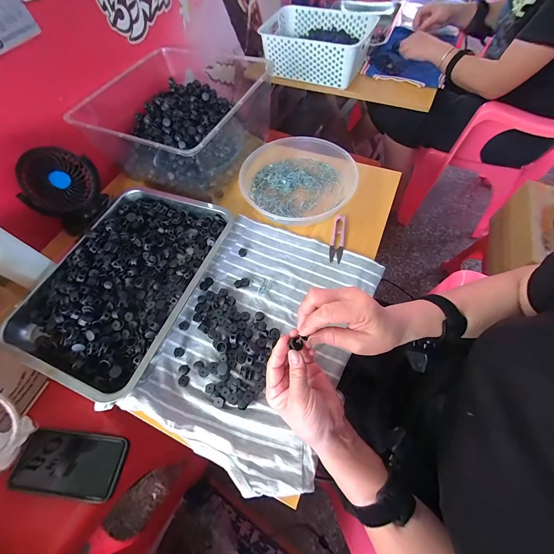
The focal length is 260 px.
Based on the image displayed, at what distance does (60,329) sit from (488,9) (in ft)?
4.438

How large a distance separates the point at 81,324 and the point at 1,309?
191mm

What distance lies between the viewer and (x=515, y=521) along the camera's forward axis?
0.189 metres

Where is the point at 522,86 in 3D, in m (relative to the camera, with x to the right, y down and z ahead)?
(0.613, -0.473, 0.636)

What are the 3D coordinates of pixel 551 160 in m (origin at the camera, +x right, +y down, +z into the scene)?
(0.817, -0.345, 0.762)

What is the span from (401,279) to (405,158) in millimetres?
446

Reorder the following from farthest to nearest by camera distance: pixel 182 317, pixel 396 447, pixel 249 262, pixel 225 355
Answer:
pixel 249 262 → pixel 182 317 → pixel 225 355 → pixel 396 447

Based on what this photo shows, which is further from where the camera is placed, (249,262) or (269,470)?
(249,262)

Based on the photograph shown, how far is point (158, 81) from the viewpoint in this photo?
59.9cm

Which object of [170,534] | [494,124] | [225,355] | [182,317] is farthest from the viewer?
[494,124]

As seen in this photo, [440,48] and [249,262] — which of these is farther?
[440,48]

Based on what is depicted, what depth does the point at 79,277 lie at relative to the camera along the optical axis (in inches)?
16.26

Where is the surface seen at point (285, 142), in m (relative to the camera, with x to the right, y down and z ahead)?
(0.018, -0.294, 0.563)

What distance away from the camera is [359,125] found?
1260mm

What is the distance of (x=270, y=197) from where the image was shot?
0.517m

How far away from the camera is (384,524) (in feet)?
0.882

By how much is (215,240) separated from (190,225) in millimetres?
86

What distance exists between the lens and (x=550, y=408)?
7.67 inches

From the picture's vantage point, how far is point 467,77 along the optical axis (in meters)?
0.661

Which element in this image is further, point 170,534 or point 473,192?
point 473,192

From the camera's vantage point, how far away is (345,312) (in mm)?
273

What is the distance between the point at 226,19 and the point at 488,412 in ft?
3.370

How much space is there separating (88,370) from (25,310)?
167 millimetres
